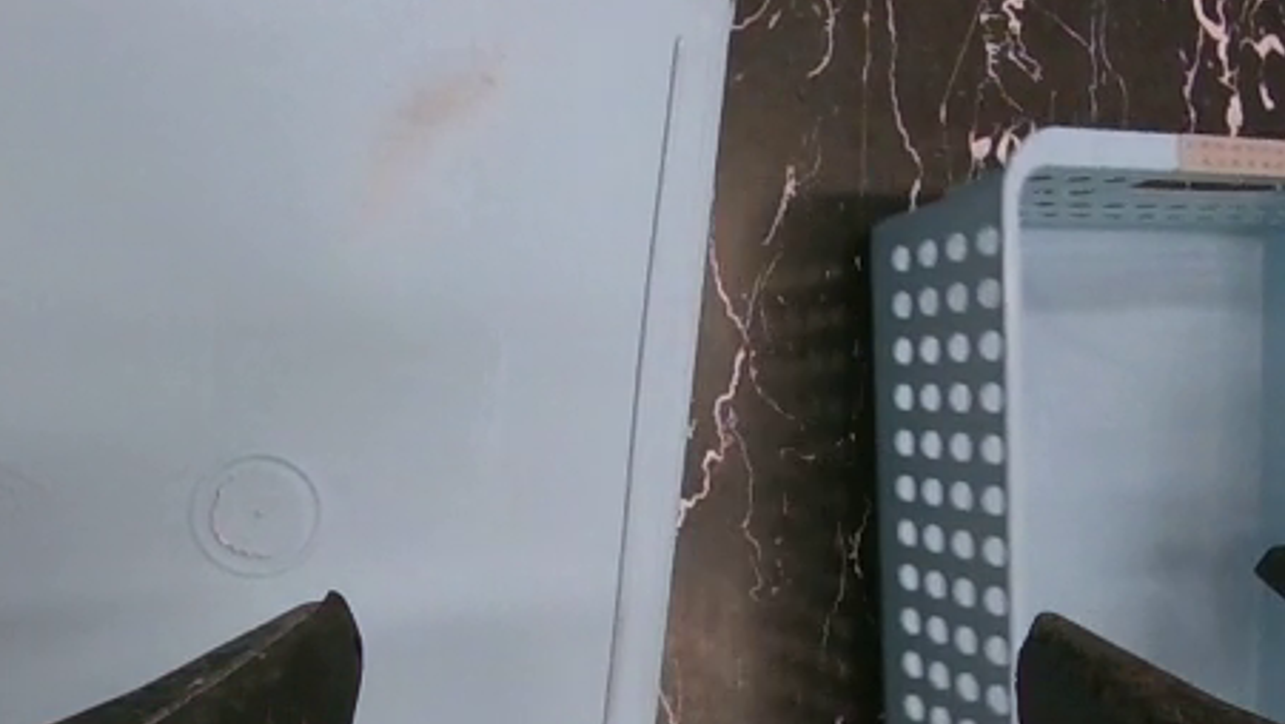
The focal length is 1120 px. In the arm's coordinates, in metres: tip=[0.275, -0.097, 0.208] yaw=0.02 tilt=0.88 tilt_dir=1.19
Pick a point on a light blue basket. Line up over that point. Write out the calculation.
Light blue basket: pixel (1175, 354)
Spot straight below the gripper: (475, 529)
Offset right in the picture: about 0.298 m
Offset up in the picture: about 0.047 m
Picture right, in the arm's axes = (cos(yaw), sin(yaw)) = (cos(0.02), sin(0.02)) = (1.000, 0.020)
Picture up, in the arm's axes = (-sin(yaw), cos(yaw)) = (-0.020, 1.000)
Move = offset right * picture right + offset up * picture up = 0.298 * (1.000, 0.020) + 0.047 * (-0.020, 1.000) = (0.297, 0.053) m
Target = tip + move = (0.275, -0.097) + (0.297, 0.053) = (0.572, -0.044) m
Distance to move = sqrt(0.297^2 + 0.053^2) = 0.302 m
Already lined up (within 0.02 m)? 0.302 >= 0.02, so no
